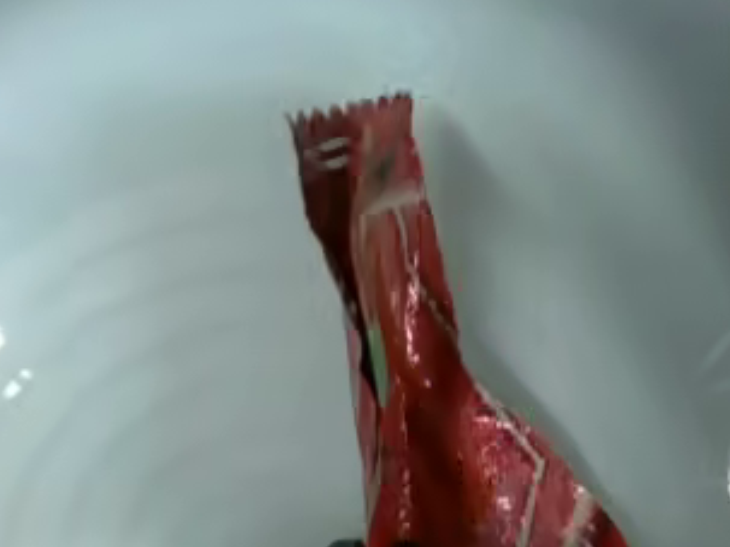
[request] distance from camera to the small red-and-white printed wrapper at (442, 422), in millimetres?
[reply] About 102mm.
[request] Report the depth value at the surface at (126, 372). (in millimetres)
[reply] It's roughly 104mm from the lens.
[request] Checking: how far is the surface at (564, 487) from my camera right now, in millimetres?
[reply] The depth is 105mm.
[request] The surface at (707, 206) from the small red-and-white printed wrapper at (442, 422), distance, in millimetres?
[reply] My estimate is 47mm.
[request] Looking at this photo, what's the depth of the surface at (707, 206), in millimetres?
[reply] Its depth is about 105mm.
